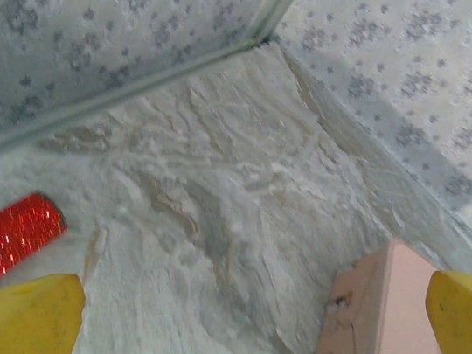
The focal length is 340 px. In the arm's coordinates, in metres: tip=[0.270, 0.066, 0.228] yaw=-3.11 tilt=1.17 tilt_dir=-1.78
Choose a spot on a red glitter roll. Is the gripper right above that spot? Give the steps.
Red glitter roll: at (9, 237)
Spot straight below the gripper: below the picture
Offset right in the picture ≈ -0.089 m
Offset up in the picture ≈ 0.071 m
Picture right, in the arm's axes = (cos(yaw), sin(yaw)) = (cos(-3.11), sin(-3.11)) = (-1.000, -0.032)
Picture up, in the arm's axes = (-sin(yaw), cos(yaw)) = (0.032, -1.000)
Move = offset right × picture right + offset up × picture up = -0.089 × (-1.000, -0.032) + 0.071 × (0.032, -1.000) = (0.091, -0.068) m
New position = tip + move = (0.270, 0.066) + (0.091, -0.068) = (0.361, -0.002) m
Distance to move = √(0.091² + (-0.068)²) = 0.114 m
Lined up (within 0.02 m)? 0.114 ≥ 0.02, so no
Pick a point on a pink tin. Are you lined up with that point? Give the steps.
Pink tin: at (385, 302)
Spot straight below the gripper: below the picture
Offset right in the picture ≈ 0.195 m
Offset up in the picture ≈ 0.055 m
Picture right, in the arm's axes = (cos(yaw), sin(yaw)) = (cos(-3.11), sin(-3.11)) = (-1.000, -0.032)
Picture up, in the arm's axes = (-sin(yaw), cos(yaw)) = (0.032, -1.000)
Move = offset right × picture right + offset up × picture up = 0.195 × (-1.000, -0.032) + 0.055 × (0.032, -1.000) = (-0.193, -0.061) m
New position = tip + move = (0.270, 0.066) + (-0.193, -0.061) = (0.077, 0.005) m
Distance to move = √((-0.193)² + (-0.061)²) = 0.202 m
Lined up (within 0.02 m)? 0.202 ≥ 0.02, so no
